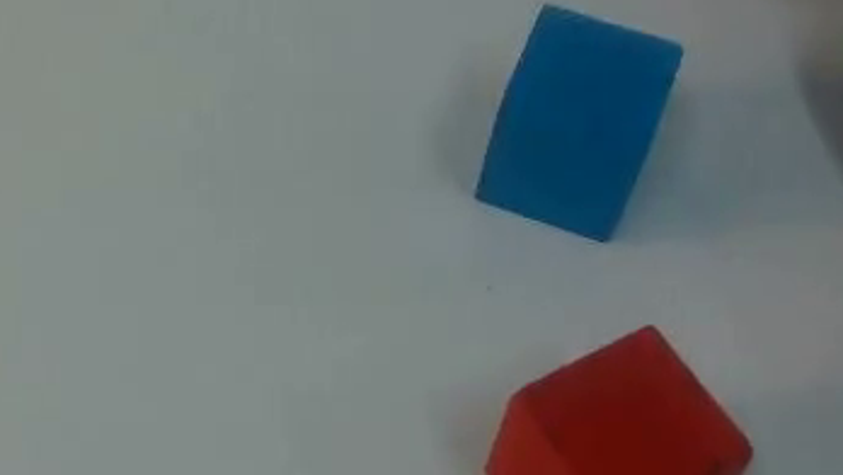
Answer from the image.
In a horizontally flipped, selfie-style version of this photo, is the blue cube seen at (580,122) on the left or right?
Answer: left
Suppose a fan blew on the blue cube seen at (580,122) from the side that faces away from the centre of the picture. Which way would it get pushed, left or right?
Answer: left
